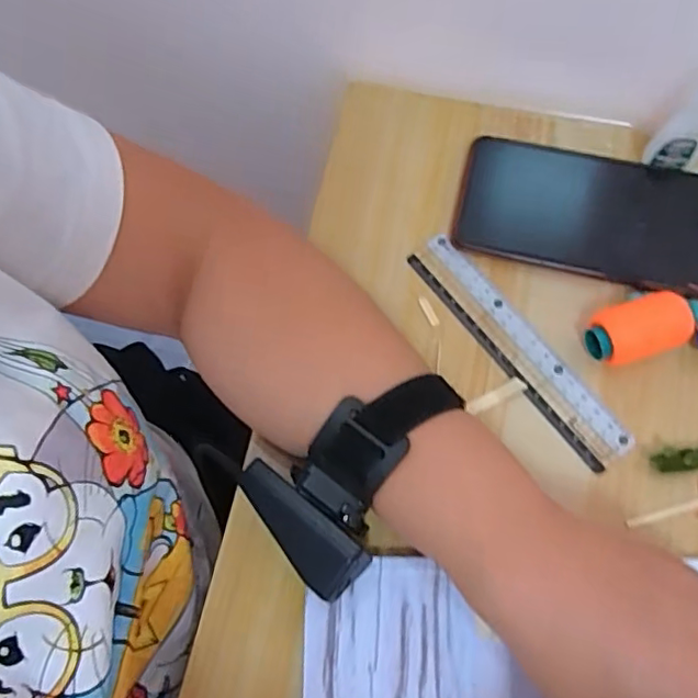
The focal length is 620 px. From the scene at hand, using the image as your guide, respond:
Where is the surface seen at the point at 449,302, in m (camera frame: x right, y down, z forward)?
(0.058, -0.027, 0.358)

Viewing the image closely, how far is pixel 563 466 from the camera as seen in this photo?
32.9cm

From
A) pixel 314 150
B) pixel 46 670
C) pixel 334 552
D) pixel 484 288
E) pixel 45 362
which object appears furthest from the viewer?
pixel 314 150

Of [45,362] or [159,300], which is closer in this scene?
[45,362]

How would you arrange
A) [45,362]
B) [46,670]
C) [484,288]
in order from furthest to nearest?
[484,288] → [45,362] → [46,670]

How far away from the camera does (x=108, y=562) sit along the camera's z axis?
0.239 m

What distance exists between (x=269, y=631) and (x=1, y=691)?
13.2cm

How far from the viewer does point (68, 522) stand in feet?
0.740

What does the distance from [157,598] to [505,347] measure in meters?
0.228

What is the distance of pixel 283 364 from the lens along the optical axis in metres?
0.304

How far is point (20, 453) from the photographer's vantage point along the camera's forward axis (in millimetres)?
213

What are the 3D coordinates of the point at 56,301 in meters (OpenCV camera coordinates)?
(-0.127, -0.021, 0.270)

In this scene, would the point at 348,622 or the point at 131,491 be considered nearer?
the point at 131,491

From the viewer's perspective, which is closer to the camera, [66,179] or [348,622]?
[66,179]

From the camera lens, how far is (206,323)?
0.977 feet

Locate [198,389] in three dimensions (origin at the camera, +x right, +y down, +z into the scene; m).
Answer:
(-0.139, 0.037, 0.573)

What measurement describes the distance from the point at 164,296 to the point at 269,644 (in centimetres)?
17.6

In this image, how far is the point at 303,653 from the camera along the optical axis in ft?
0.973

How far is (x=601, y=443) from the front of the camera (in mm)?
330

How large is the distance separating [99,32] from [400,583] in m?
0.413

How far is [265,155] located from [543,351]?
0.257m

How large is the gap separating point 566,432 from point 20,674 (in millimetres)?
267

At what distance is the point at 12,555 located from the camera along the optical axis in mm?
207
